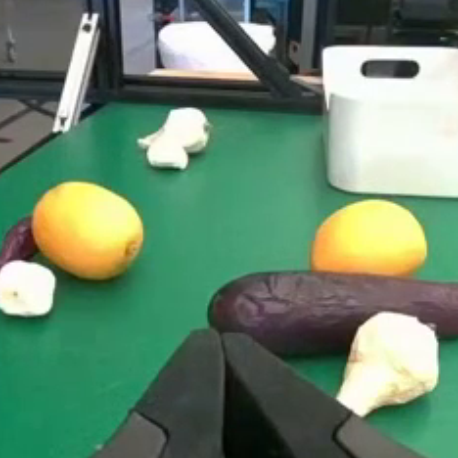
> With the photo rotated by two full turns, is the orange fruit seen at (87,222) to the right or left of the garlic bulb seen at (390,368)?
left
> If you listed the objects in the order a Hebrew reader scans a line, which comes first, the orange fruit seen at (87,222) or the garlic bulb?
the garlic bulb
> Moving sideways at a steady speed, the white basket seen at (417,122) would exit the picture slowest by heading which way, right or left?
left
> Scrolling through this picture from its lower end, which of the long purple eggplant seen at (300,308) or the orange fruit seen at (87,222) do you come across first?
the long purple eggplant
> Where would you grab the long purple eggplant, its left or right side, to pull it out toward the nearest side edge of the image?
right
